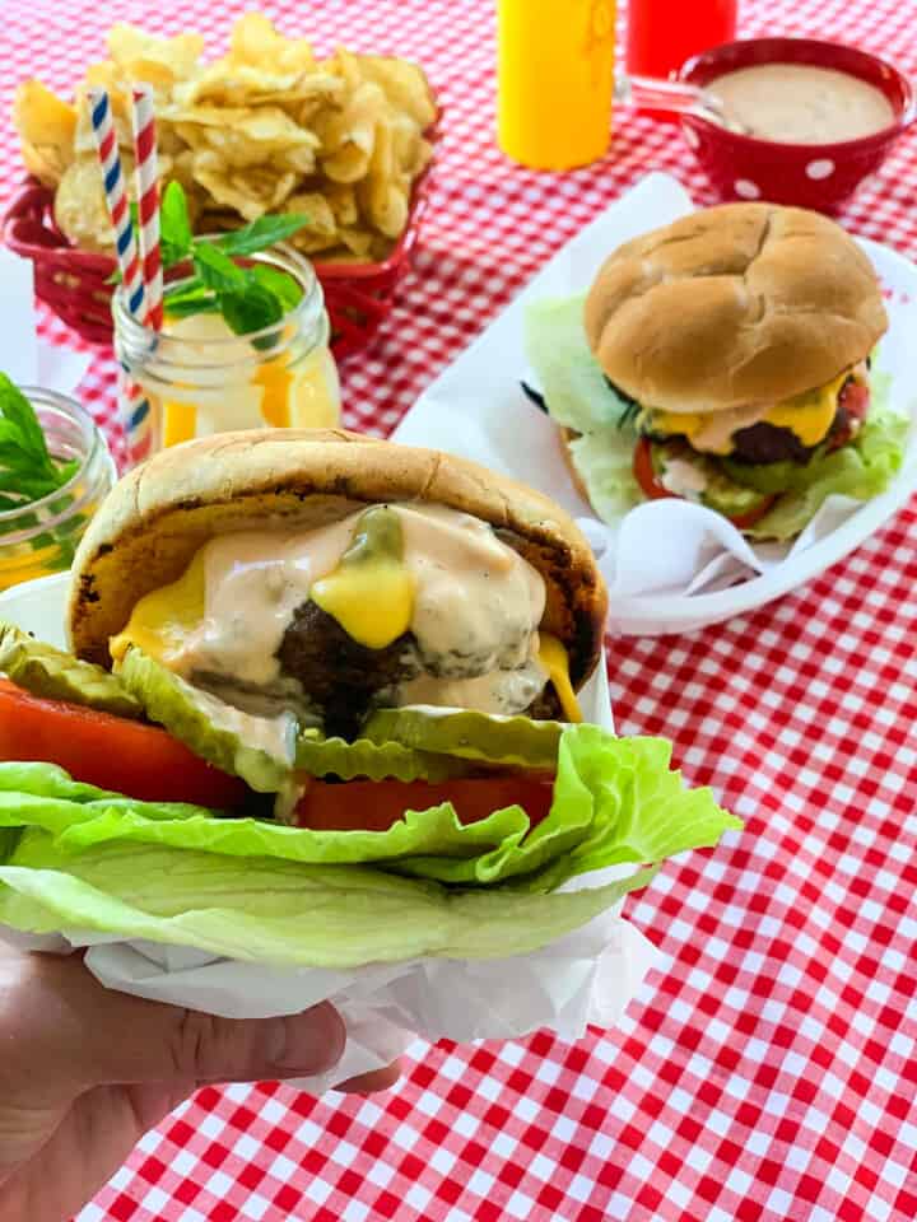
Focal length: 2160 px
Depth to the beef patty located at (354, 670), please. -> Estimated at 512 mm.
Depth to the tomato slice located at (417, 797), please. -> Estimated at 504 mm.
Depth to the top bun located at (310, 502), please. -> Estimated at 513 mm.
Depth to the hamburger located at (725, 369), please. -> Estimated at 728 mm.
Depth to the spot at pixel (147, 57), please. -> Estimated at 808 mm.
